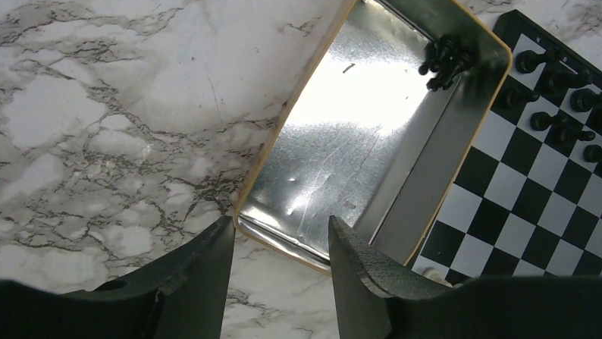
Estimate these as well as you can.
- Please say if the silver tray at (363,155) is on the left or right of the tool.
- right
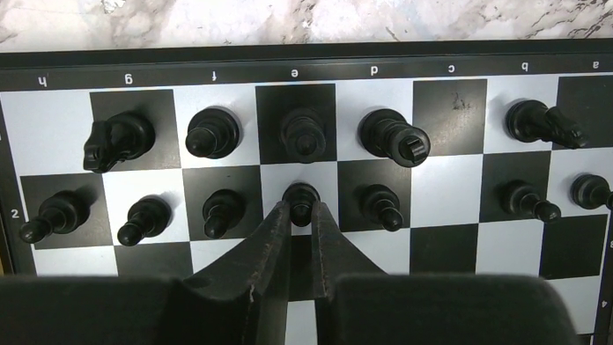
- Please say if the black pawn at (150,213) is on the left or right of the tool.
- left
